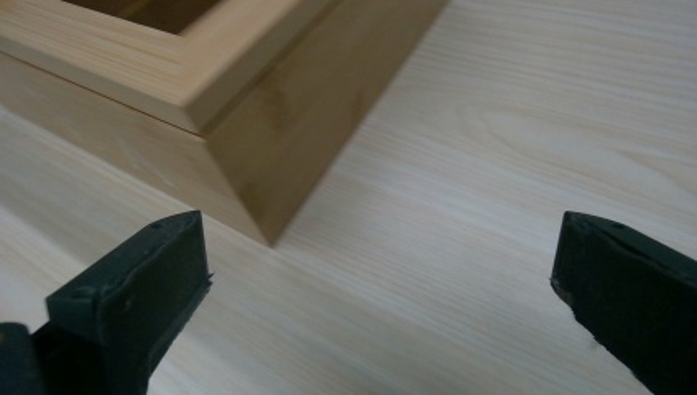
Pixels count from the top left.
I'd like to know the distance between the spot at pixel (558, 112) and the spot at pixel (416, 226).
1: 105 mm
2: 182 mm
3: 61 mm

1

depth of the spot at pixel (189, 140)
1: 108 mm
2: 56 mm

1

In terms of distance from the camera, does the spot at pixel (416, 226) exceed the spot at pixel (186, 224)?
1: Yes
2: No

1

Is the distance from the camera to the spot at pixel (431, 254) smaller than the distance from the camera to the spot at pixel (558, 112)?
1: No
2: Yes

2

